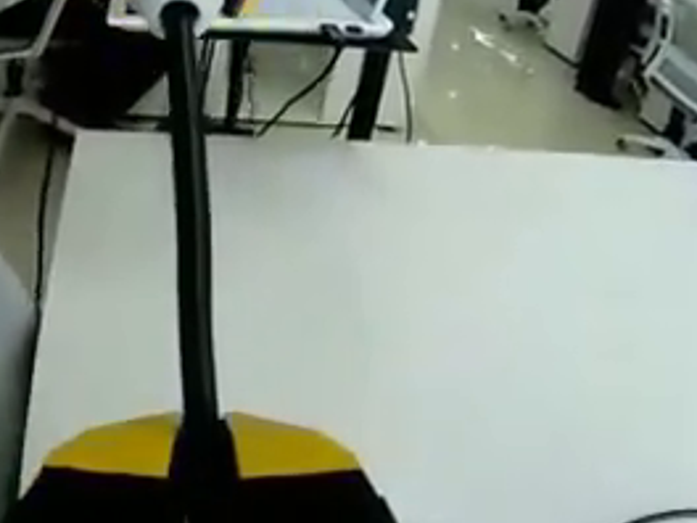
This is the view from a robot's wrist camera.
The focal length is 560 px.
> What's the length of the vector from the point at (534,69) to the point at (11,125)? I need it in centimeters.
318.9 cm
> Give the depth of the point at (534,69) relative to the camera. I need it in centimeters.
348.5 cm
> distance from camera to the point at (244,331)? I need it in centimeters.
37.8 cm
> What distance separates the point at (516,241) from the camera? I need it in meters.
0.542 m
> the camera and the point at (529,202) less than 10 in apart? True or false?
false
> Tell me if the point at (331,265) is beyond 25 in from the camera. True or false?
false
